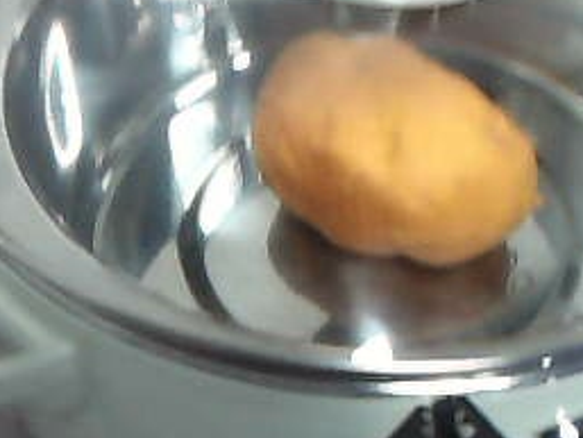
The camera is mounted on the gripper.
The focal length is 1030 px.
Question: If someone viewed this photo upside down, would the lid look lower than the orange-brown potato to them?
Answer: Yes.

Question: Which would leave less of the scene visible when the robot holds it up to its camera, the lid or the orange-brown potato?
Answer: The lid.

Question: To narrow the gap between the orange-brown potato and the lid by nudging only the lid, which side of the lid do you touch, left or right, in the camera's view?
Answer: Left.

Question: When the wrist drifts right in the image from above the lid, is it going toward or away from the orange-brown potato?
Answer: Toward.

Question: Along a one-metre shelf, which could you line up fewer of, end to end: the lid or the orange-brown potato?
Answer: The lid.

